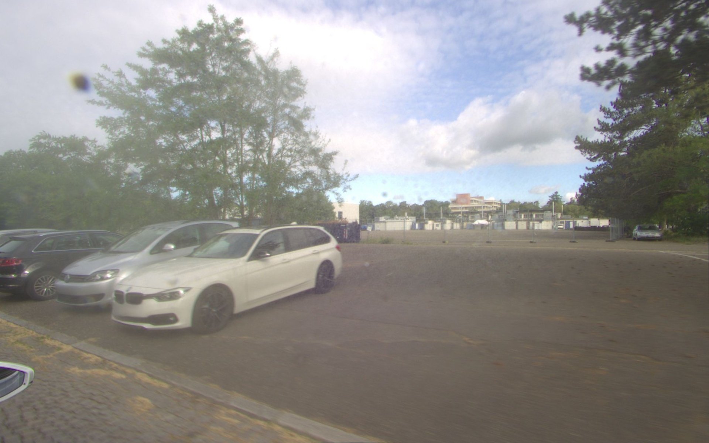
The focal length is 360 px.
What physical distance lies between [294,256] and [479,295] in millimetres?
3642

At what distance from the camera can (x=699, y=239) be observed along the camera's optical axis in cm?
2899

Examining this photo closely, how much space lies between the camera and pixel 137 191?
13589mm

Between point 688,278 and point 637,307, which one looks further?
point 688,278

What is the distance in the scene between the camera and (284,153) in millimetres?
21911

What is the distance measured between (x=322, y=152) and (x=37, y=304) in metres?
17.2

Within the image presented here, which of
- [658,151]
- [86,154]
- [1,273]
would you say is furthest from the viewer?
[658,151]

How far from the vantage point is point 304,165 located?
19.1m

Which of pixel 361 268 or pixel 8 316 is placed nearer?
pixel 8 316

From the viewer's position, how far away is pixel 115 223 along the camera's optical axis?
499 inches

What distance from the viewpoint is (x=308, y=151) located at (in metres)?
19.6

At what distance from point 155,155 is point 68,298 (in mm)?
9234

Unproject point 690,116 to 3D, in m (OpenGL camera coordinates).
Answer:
(6.72, 2.15, -7.25)

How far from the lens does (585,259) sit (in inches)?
475

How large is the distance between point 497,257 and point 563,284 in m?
5.20

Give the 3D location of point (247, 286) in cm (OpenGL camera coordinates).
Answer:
(-170, -89, -577)

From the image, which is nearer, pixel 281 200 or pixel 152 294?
pixel 152 294

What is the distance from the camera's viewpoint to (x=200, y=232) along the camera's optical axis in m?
8.14

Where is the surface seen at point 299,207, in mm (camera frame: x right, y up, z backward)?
(-2985, 1097, -19603)

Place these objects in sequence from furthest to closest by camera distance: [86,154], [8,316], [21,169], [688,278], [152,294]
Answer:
[21,169], [86,154], [688,278], [8,316], [152,294]

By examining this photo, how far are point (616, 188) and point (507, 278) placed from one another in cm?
3494

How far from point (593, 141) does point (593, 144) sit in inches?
74.0

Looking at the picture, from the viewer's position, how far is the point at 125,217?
503 inches
